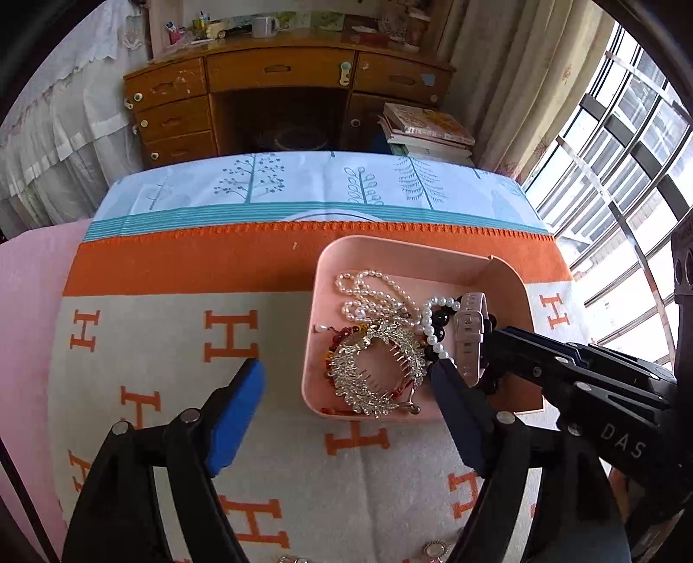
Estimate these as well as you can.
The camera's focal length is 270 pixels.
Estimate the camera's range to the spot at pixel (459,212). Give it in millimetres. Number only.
294
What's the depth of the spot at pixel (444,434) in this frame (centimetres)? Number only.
17.6
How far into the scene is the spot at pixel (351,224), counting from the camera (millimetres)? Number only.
254
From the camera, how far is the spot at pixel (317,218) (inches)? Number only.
10.1
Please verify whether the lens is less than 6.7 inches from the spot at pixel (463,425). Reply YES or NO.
YES
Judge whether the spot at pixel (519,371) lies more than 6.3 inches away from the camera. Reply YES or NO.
NO
